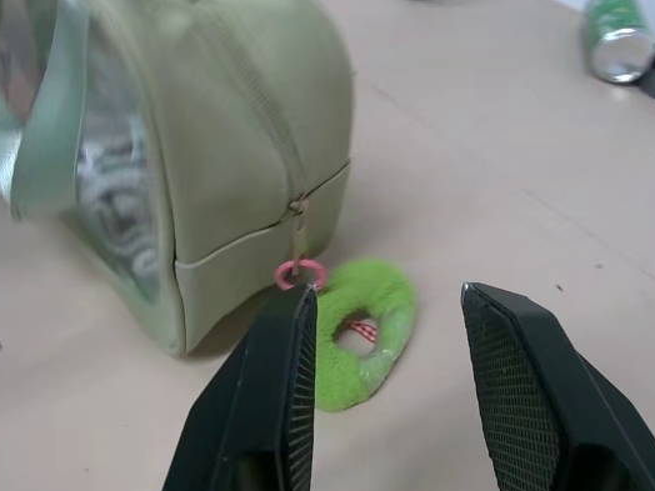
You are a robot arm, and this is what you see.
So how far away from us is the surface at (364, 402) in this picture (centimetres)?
20.6
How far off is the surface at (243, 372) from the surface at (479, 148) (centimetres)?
32.8
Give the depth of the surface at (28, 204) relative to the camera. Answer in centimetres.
19.7
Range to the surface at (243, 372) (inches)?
2.7
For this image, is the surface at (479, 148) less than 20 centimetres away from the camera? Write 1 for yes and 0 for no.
0
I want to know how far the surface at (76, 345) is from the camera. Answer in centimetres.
22.0
